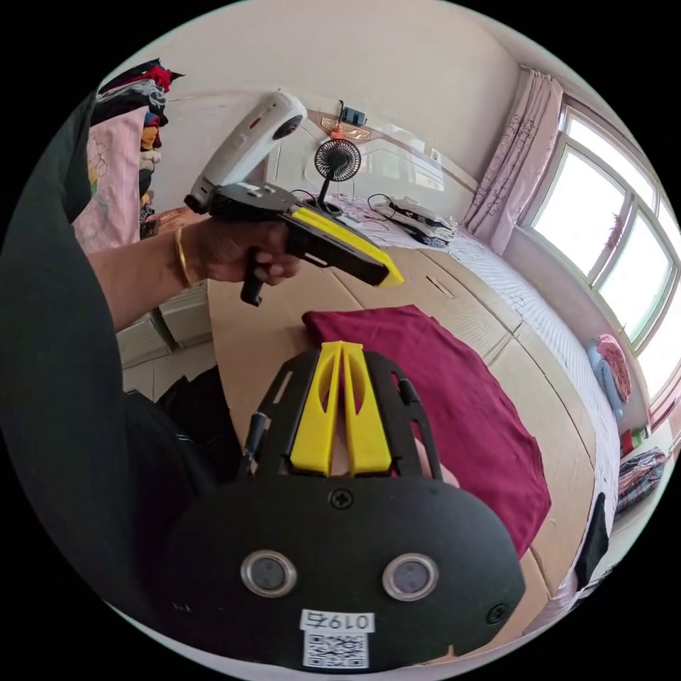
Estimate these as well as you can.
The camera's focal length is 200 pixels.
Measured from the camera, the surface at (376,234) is 1.018 metres away.
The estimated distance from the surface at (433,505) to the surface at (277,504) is 0.044 metres.
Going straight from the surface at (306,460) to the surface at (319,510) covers 0.021 metres.
